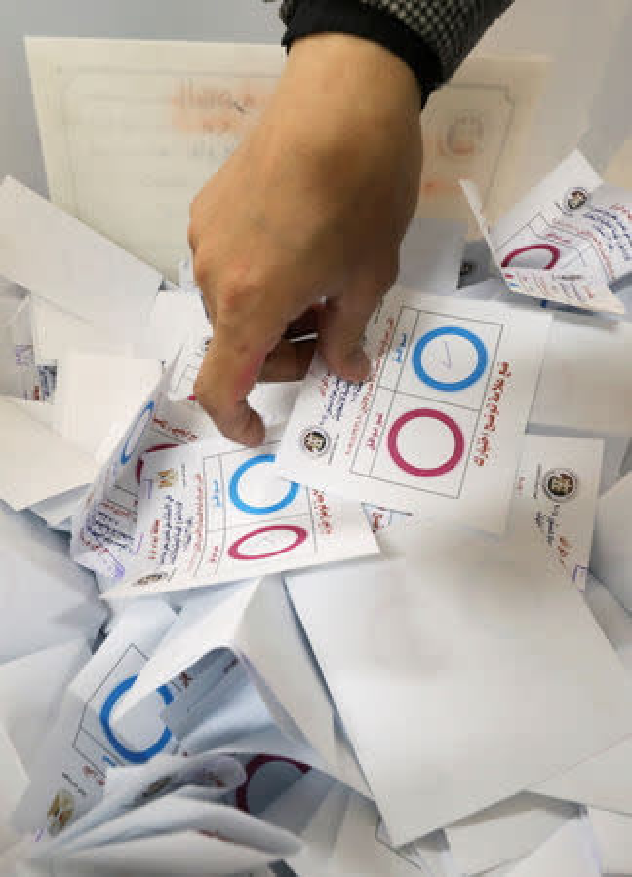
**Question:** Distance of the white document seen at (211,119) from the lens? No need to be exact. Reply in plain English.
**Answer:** That's 0.42 metres.

